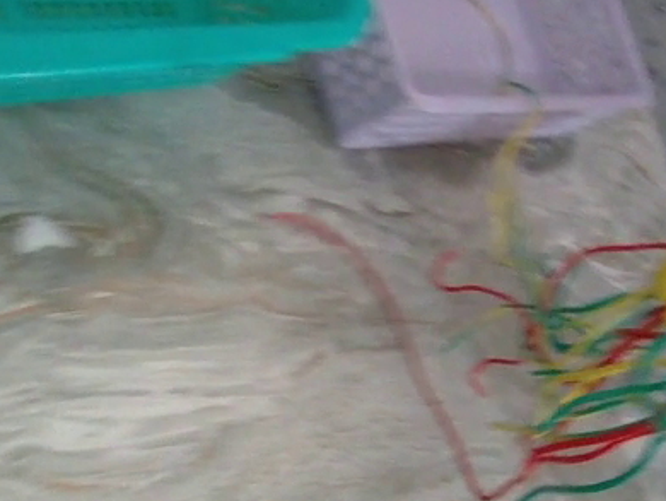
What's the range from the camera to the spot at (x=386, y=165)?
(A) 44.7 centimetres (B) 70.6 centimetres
(A) 44.7 centimetres

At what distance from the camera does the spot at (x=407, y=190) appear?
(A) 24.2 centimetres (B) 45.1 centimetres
(B) 45.1 centimetres

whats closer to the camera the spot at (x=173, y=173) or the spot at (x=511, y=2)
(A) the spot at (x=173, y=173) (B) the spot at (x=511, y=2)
(A) the spot at (x=173, y=173)

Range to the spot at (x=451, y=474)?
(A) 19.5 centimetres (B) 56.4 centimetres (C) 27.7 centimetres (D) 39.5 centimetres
(D) 39.5 centimetres

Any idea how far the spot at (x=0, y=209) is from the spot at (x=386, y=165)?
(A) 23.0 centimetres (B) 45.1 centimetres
(A) 23.0 centimetres

